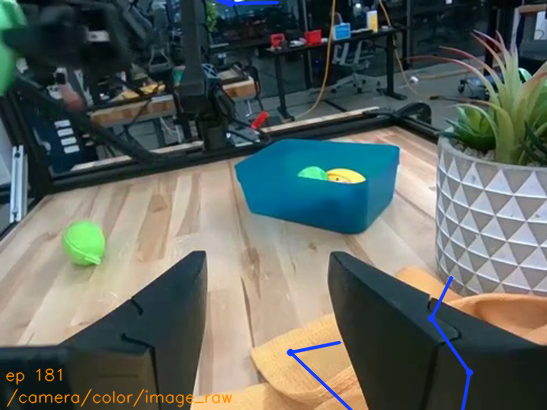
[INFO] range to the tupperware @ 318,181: 415 mm
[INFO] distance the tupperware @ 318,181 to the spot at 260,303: 149 mm
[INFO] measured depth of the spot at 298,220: 468 mm
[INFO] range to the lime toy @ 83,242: 439 mm
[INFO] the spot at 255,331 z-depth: 316 mm
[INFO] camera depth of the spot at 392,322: 79 mm
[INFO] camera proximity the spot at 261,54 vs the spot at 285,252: The spot at 285,252
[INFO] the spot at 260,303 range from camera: 347 mm
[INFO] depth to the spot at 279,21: 4043 mm
